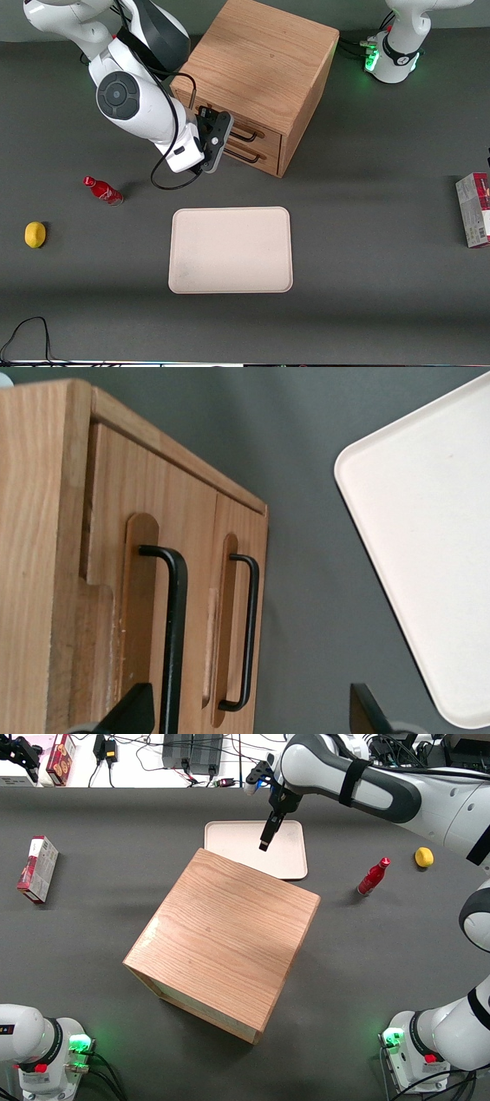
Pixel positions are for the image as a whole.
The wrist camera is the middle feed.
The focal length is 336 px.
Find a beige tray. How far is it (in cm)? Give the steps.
Pixel: (455, 540)
Edges: (438, 398), (438, 711)
Size in pixels = 711 - 398 = 313 px
Real size: about 39.0 cm
Depth = focal length * real size / size in pixels = 336 * 39.0 / 313 = 41.9 cm
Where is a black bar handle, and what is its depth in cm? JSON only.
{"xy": [176, 627], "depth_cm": 21.8}
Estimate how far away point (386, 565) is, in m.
0.435
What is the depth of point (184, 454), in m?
0.270
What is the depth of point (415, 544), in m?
0.424
